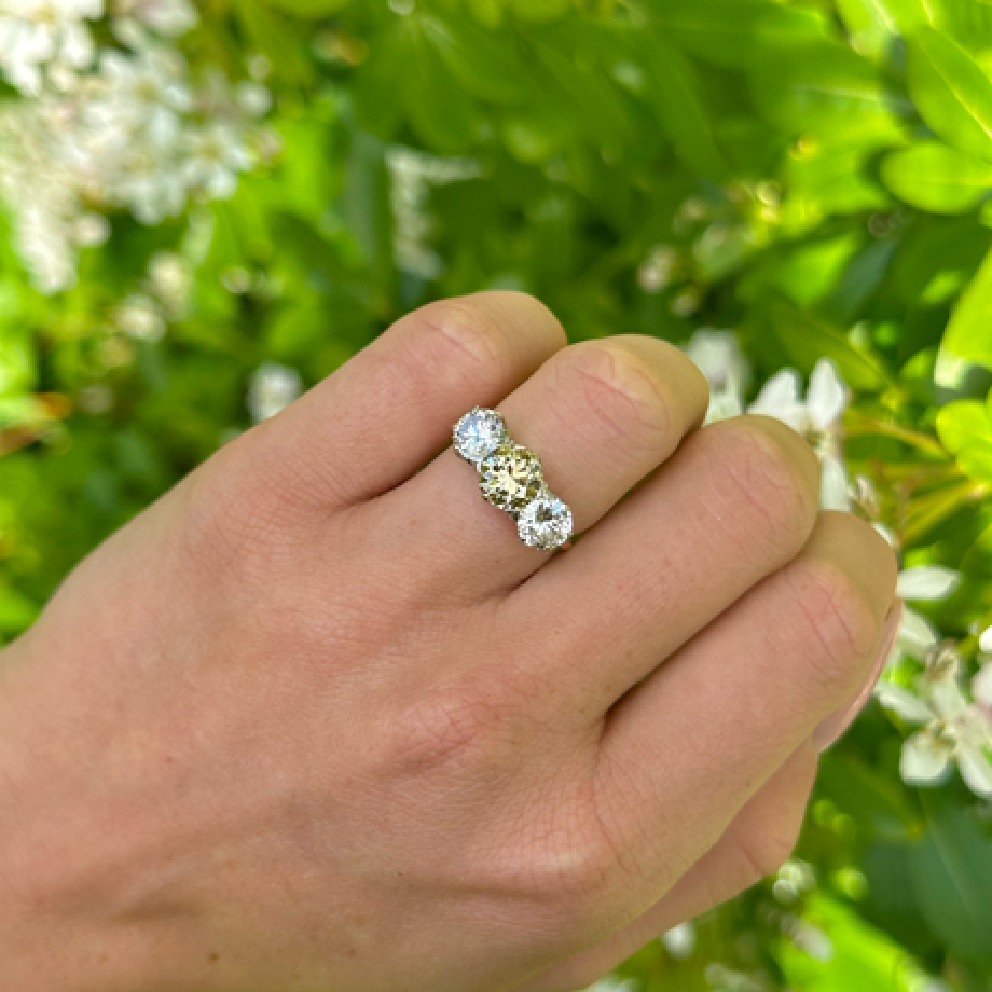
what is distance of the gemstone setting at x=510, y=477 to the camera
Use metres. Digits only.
0.147
